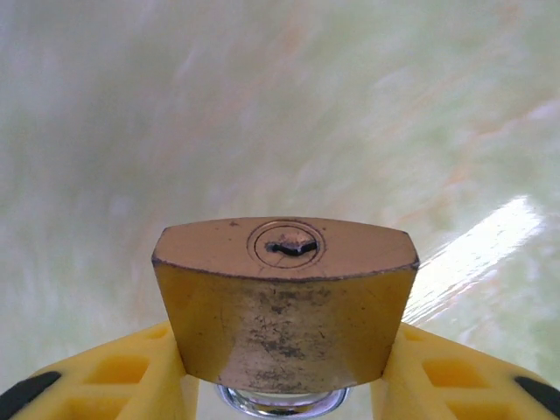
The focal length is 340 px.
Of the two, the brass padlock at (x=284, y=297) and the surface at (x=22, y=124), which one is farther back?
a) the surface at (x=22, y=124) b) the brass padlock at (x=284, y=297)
a
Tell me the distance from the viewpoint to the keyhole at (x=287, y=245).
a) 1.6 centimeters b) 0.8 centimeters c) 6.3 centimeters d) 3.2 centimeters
c
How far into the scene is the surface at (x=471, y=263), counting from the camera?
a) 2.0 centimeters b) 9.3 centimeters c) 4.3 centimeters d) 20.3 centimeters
d
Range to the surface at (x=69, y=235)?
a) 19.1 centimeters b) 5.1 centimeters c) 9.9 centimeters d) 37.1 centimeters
a
